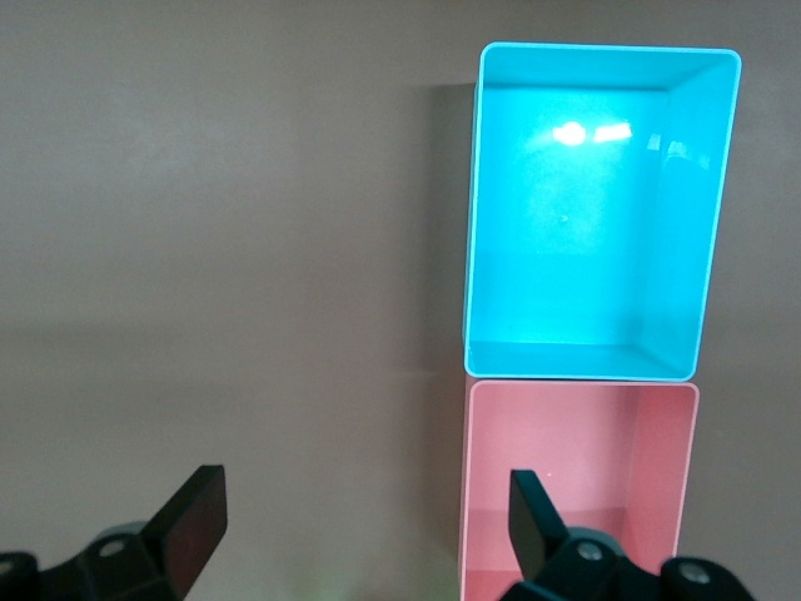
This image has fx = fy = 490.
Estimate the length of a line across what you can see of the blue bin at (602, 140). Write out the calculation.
Physical span ≈ 32.2 cm
Edge pixels: (592, 378), (609, 47)
Span in pixels = sqrt((609 - 592)^2 + (378 - 47)^2) = 331 px
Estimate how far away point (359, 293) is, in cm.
58.2
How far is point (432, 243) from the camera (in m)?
0.571
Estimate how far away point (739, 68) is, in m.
0.436
